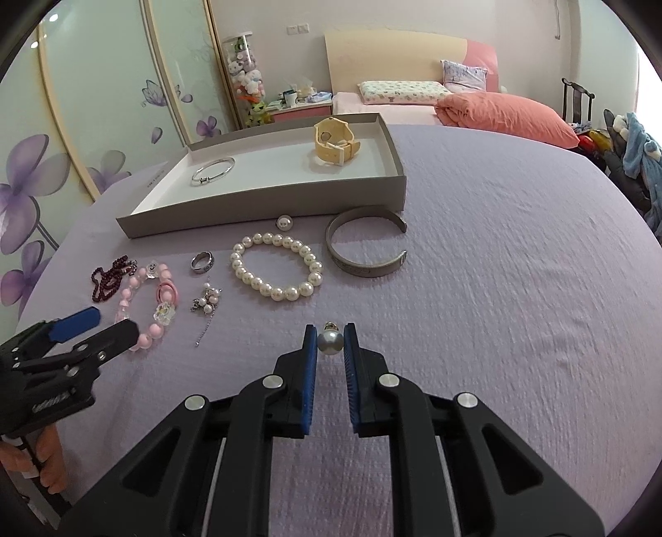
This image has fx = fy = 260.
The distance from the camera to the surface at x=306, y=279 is 17.5 cm.
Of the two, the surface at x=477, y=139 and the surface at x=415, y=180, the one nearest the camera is the surface at x=415, y=180.
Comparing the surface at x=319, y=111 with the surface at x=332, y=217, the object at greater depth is the surface at x=319, y=111.
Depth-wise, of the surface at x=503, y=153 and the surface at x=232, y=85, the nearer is the surface at x=503, y=153.
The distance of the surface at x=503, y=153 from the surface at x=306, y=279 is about 34.2 cm.
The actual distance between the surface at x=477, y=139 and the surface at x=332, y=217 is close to 29.7 cm.
